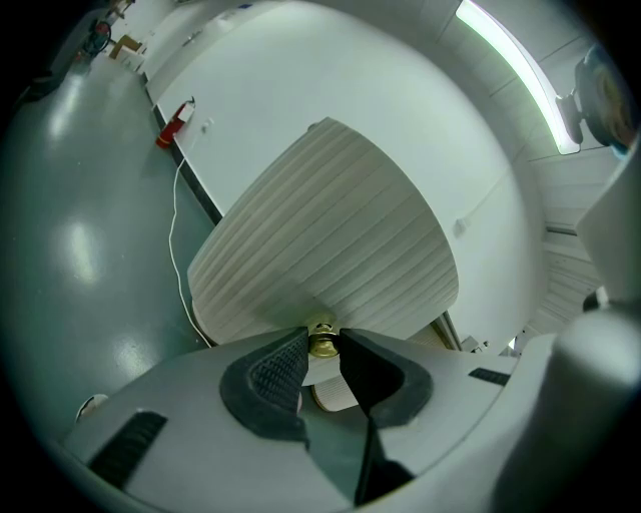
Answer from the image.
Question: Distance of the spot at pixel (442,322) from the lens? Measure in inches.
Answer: 16.3

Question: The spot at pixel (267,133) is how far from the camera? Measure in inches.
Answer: 29.9

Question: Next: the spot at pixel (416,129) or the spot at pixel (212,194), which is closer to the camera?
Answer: spot at pixel (416,129)

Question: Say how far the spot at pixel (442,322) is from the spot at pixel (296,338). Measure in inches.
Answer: 22.4

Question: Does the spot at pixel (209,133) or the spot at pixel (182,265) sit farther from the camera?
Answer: spot at pixel (209,133)

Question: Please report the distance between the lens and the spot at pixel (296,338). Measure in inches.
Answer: 3.3

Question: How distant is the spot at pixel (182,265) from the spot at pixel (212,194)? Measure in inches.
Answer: 22.4

